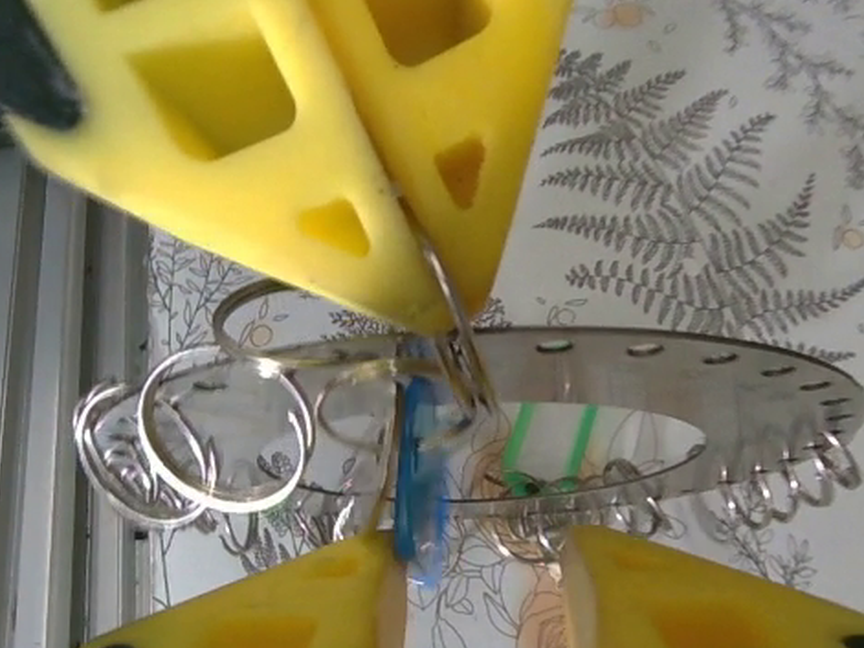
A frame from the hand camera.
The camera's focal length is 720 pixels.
### How much do the fingers need to go left or right to get in line with the greenish key at pixel (554, 437)? In cm, please. Number only. Use signs: + is right.
2.3

